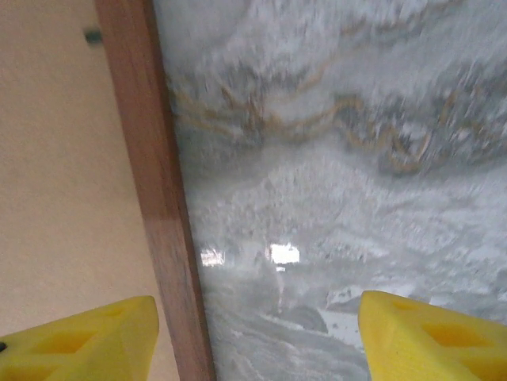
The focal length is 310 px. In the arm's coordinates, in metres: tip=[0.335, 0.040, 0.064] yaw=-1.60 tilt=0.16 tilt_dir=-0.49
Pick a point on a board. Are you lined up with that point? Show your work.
Board: at (55, 199)
Spot straight below the gripper: (248, 236)
Gap right in the picture: about -0.078 m
Gap up in the picture: about 0.024 m
Picture right, in the arm's axes = (cos(yaw), sin(yaw)) = (cos(-1.60), sin(-1.60)) = (-0.029, -1.000)
Picture up, in the arm's axes = (-sin(yaw), cos(yaw)) = (1.000, -0.029)
Move = gap right * picture right + gap up * picture up = -0.078 * (-0.029, -1.000) + 0.024 * (1.000, -0.029) = (0.026, 0.077) m
Target = tip + move = (0.335, 0.040) + (0.026, 0.077) = (0.361, 0.117) m
Distance to move = sqrt(0.026^2 + 0.077^2) = 0.081 m
Lined up (within 0.02 m)? 0.081 >= 0.02, so no
